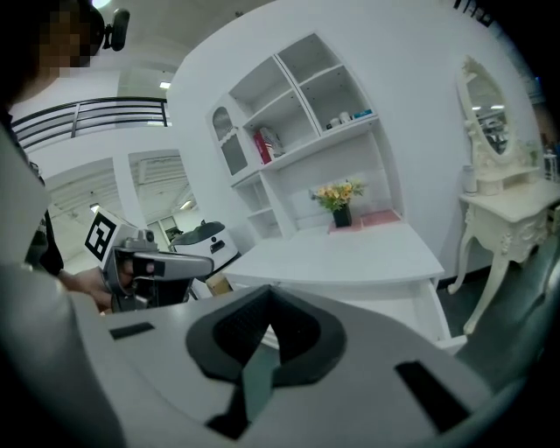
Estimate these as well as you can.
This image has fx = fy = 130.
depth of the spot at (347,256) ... 19.1 inches
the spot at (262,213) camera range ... 45.6 inches
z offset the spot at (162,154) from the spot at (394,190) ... 37.9 inches
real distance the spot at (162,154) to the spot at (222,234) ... 67.0 inches
